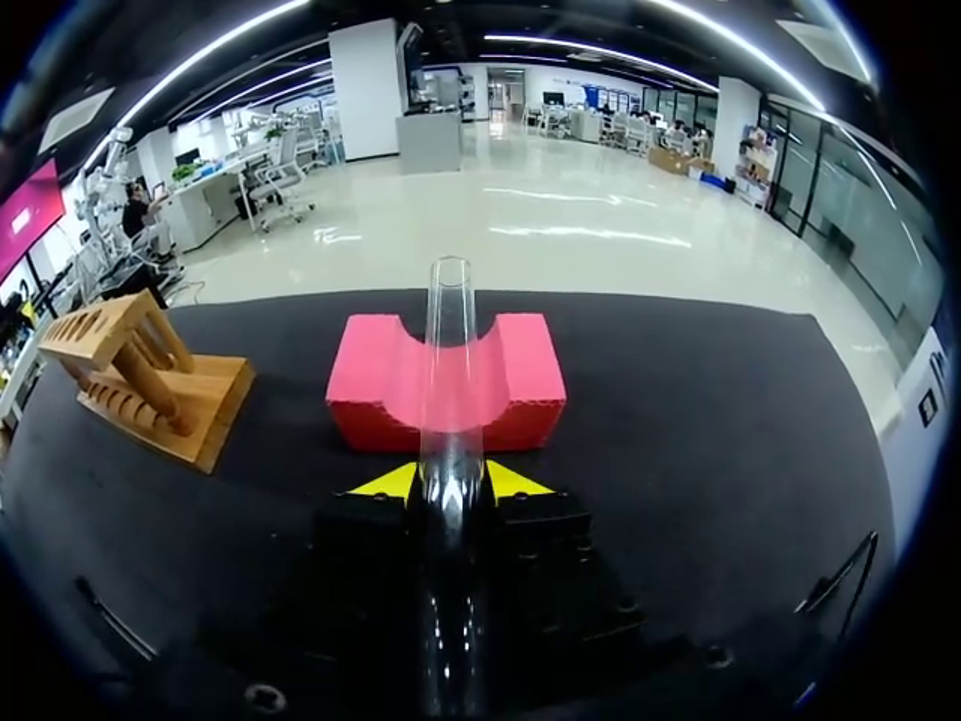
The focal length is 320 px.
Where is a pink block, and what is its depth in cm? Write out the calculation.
Location: (376, 389)
Endpoints: (329, 384), (562, 382)
Apparent size = sqrt((562 - 329)**2 + (384 - 382)**2) = 233 px
Real size ~ 7.9 cm
Distance from the camera = focal length * real size / apparent size = 320 * 7.9 / 233 = 10.8 cm
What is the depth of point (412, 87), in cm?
368.3
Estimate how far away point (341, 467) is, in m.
0.12
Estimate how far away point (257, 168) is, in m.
2.39
